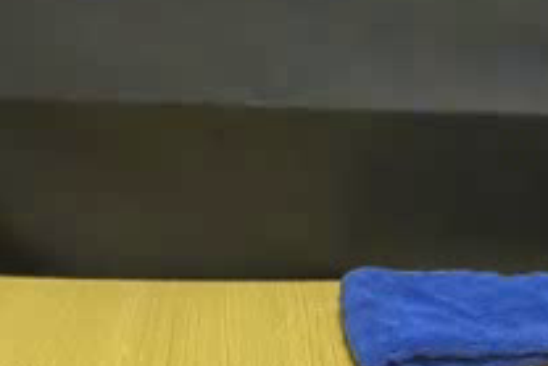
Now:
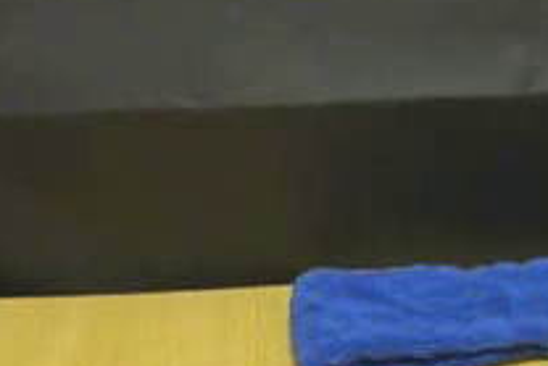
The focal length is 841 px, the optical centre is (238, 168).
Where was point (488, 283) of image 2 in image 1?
[528, 290]
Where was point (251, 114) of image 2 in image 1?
[311, 116]
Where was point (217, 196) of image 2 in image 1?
[271, 192]
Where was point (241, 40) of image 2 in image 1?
[307, 45]
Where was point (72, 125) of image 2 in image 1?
[135, 115]
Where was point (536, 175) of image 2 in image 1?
out of view
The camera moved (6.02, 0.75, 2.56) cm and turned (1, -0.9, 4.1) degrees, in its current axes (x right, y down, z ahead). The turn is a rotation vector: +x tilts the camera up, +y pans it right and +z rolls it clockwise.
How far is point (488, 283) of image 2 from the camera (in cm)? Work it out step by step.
Same point in image 1: (528, 290)
Lens distortion: too large to triangulate
Estimated depth ≈ 60.9 cm
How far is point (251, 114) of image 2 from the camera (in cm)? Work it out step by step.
Same point in image 1: (311, 116)
Lens distortion: too large to triangulate
Estimated depth ≈ 69.9 cm
